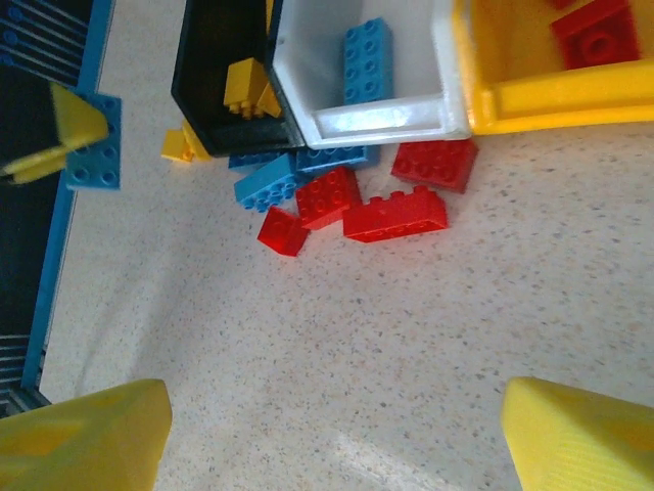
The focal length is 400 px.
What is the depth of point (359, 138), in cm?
27.8
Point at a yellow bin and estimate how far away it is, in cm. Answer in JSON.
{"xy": [572, 97], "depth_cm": 19.8}
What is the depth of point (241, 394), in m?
0.36
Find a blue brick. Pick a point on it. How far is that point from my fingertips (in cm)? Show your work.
Where the fingertips would meet: pixel (334, 398), depth ≈ 9.3 cm
Blue brick: pixel (366, 59), depth ≈ 29.3 cm
Forward = object depth − fingertip depth = 29.3 − 9.3 = 20.0 cm
Right of the fingertips ≈ 2.6 cm
Down from the fingertips ≈ -17.4 cm
Total distance = √(forward² + right² + down²) = √(20.0² + 2.6² + (-17.4)²) = 26.6 cm
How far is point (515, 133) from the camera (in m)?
0.25
